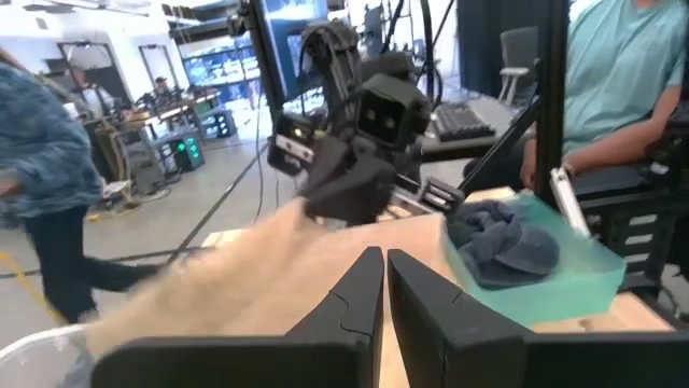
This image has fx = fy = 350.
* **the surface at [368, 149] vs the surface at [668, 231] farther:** the surface at [668, 231]
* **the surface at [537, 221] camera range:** 62 centimeters
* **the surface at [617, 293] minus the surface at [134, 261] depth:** -229 centimeters
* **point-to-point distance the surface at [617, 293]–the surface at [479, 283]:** 19 centimeters
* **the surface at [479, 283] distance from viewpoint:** 48 centimeters
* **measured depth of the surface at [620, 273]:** 43 centimeters
